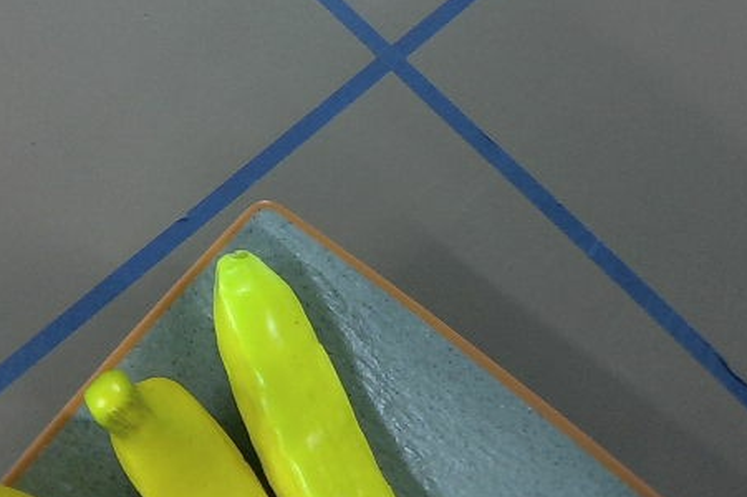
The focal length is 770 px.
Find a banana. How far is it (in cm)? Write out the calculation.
Position in the image: (320, 466)
Edges: (249, 432), (342, 386)
Size in the image = √((342 − 249)² + (432 − 386)²) = 104 px
True size ≈ 3.5 cm
Depth = focal length × true size ÷ size in the image = 770 × 3.5 ÷ 104 = 25.9 cm
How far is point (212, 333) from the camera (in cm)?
29.6
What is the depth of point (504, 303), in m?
0.358
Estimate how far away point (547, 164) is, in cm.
38.4
